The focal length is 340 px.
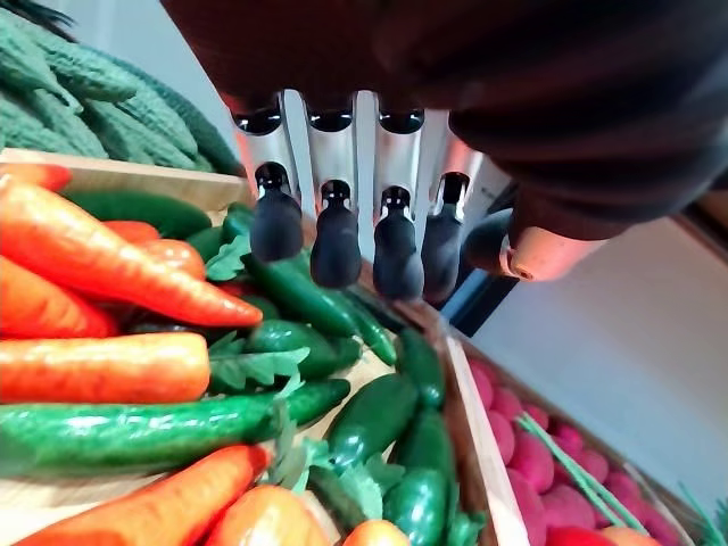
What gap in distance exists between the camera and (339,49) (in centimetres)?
6.7

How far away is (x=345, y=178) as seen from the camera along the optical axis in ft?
0.42

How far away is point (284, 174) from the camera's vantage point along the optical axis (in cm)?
12.5

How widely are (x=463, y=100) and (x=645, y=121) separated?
0.03m

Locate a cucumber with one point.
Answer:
(148,428)

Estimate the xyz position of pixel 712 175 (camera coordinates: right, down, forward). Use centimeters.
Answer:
(5.7, -1.8, 5.7)

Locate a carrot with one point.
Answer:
[104,255]

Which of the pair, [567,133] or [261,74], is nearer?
[567,133]

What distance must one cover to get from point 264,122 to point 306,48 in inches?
1.73

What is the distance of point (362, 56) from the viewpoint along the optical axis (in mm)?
67

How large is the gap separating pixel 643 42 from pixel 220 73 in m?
0.08

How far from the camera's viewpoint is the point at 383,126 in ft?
0.35

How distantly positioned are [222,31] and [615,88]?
0.229ft

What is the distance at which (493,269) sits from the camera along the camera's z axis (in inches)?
4.63

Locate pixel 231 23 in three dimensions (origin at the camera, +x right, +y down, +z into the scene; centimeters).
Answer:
(-2.7, -4.9, 6.5)

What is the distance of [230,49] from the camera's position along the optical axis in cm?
7.1

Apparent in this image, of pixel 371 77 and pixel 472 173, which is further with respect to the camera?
pixel 472 173

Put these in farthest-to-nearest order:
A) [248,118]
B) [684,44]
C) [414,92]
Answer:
1. [248,118]
2. [414,92]
3. [684,44]

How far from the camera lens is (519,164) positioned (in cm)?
6.6
